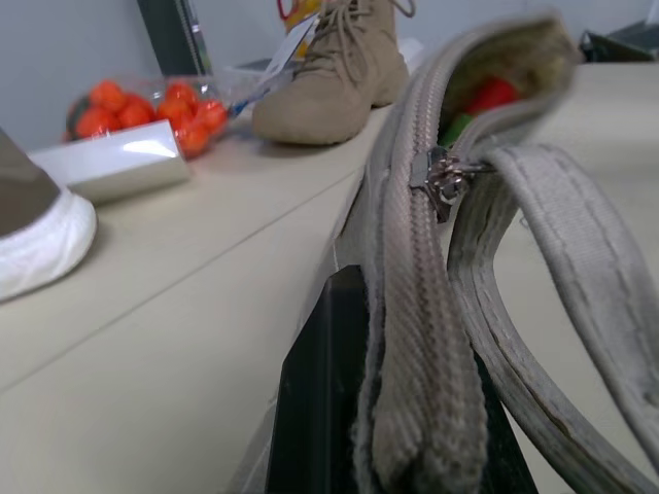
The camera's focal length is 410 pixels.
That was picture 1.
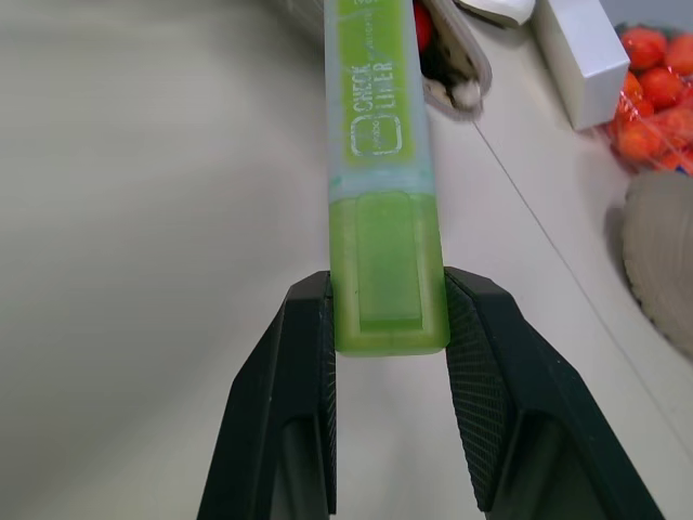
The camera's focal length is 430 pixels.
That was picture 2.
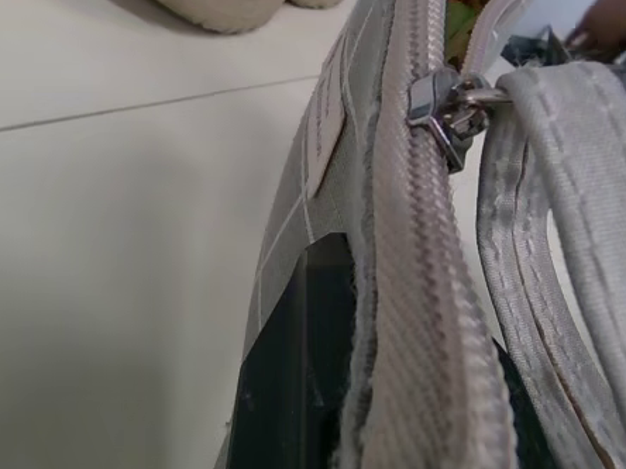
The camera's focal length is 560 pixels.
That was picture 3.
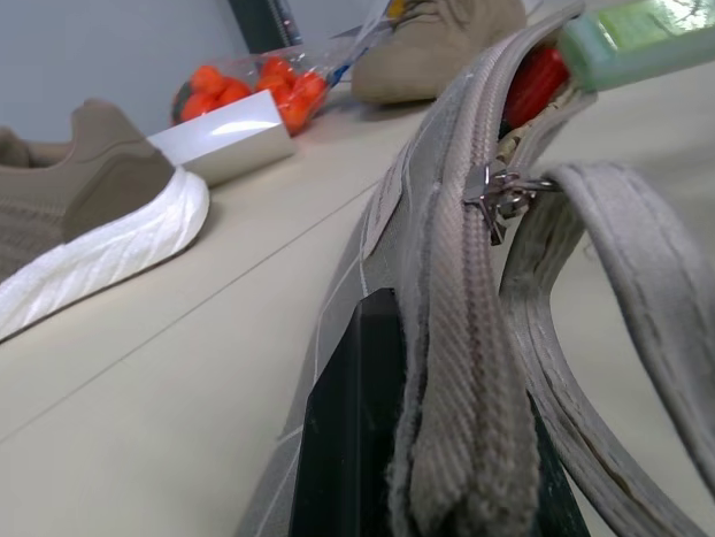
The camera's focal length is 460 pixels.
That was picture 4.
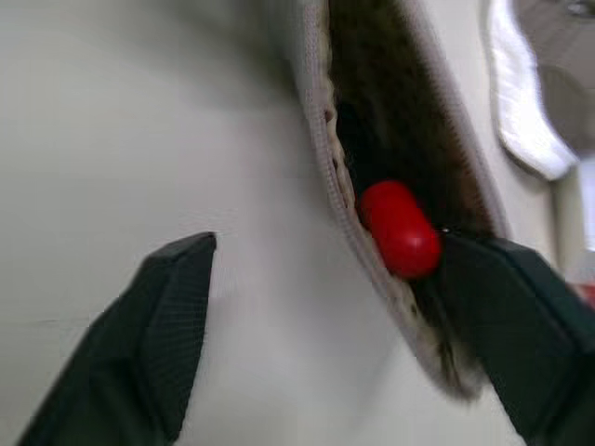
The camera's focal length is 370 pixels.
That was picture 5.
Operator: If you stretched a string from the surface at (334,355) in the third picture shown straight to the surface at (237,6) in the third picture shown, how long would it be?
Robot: 13.2 inches
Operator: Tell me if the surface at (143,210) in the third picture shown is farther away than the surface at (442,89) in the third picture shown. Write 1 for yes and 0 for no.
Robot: 1
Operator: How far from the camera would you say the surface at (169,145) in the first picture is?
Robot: 13.4 inches
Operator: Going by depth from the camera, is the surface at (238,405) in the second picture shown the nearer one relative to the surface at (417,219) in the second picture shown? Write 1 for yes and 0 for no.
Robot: 1
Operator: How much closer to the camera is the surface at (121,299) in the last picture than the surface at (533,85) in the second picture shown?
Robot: 12.8 inches
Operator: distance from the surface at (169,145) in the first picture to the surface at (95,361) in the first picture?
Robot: 7.9 inches
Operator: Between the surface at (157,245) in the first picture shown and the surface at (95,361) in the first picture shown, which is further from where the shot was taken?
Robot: The surface at (157,245) in the first picture shown
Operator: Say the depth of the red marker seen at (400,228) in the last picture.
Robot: 3.8 inches
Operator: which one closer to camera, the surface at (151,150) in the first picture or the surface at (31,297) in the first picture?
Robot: The surface at (31,297) in the first picture
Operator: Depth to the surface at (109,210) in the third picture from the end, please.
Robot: 8.3 inches
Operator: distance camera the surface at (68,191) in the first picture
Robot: 11.9 inches
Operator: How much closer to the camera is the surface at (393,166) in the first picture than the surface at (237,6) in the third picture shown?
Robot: 10.9 inches
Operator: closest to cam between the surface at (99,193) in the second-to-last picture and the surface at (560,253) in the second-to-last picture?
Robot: The surface at (560,253) in the second-to-last picture
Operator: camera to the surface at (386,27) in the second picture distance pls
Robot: 4.2 inches
